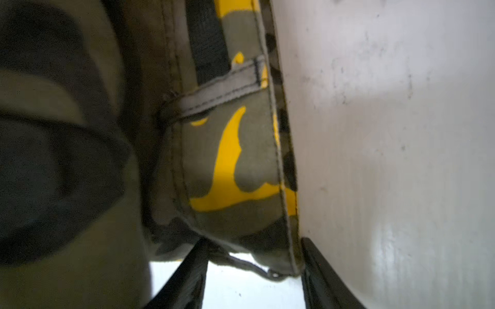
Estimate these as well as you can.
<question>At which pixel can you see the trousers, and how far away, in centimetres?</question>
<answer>column 241, row 160, 8cm</answer>
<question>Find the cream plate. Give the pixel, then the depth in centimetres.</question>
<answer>I'd need a view that shows the cream plate, and this one doesn't.</answer>
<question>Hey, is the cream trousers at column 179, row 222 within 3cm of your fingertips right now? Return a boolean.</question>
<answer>I don't see the cream trousers anywhere in the frame.</answer>
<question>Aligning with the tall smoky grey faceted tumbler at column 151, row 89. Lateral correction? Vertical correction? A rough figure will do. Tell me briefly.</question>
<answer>I can't spot any tall smoky grey faceted tumbler.</answer>
